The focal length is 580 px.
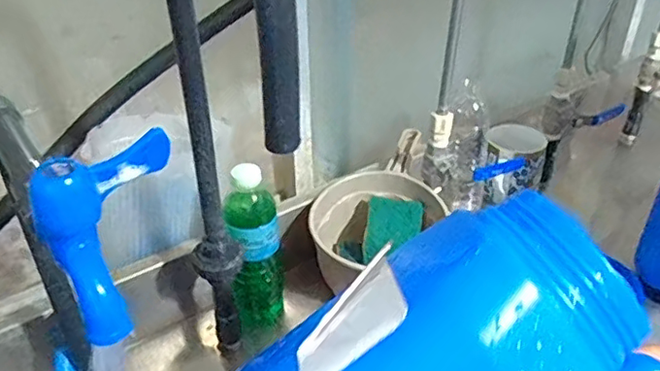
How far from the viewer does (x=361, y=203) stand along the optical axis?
30.43 inches

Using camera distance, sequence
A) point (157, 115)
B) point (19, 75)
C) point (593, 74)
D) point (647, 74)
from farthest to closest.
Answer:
1. point (593, 74)
2. point (647, 74)
3. point (157, 115)
4. point (19, 75)

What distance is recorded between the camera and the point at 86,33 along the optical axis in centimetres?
63.3

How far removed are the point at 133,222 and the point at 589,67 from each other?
37.01 inches

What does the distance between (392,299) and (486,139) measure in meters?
0.56

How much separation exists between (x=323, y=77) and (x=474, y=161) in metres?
0.26

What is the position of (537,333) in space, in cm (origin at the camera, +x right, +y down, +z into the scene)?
(10.6, 7.6, 29.7)

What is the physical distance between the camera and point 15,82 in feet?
2.04

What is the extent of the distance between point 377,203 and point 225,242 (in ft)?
0.82

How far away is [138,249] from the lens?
25.40 inches

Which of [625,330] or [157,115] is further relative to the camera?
[157,115]

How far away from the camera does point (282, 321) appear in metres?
0.71

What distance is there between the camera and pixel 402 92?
1252 mm

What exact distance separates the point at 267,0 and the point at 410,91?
0.99m

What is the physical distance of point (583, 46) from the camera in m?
1.11

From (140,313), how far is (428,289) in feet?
1.44

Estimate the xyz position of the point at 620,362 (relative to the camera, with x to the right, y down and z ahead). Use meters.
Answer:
(0.166, 0.101, 0.331)

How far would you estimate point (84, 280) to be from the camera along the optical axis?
0.27m

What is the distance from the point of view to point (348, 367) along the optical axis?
12.03 inches

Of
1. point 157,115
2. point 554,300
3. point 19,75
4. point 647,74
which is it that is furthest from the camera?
point 647,74

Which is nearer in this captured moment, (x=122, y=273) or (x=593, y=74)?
(x=122, y=273)

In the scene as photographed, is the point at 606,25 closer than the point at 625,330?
No

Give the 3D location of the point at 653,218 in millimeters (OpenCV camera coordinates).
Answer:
(388, 39, 694)
